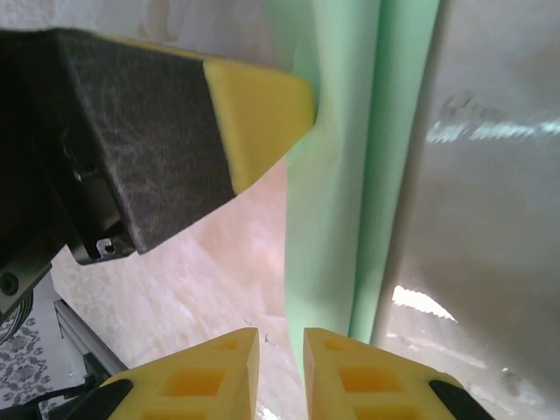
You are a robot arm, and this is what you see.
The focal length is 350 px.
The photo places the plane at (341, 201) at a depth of 0.11 meters.
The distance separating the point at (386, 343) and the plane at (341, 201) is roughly 0.05 meters.
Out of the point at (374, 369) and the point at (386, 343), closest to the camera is the point at (374, 369).
